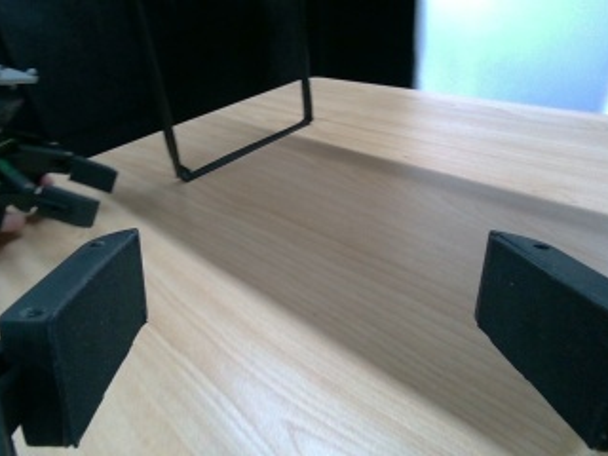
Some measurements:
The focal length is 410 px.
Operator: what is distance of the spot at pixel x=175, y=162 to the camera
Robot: 16.1 in
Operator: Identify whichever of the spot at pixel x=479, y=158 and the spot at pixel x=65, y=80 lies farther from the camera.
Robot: the spot at pixel x=65, y=80
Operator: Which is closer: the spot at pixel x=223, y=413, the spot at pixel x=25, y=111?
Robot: the spot at pixel x=223, y=413
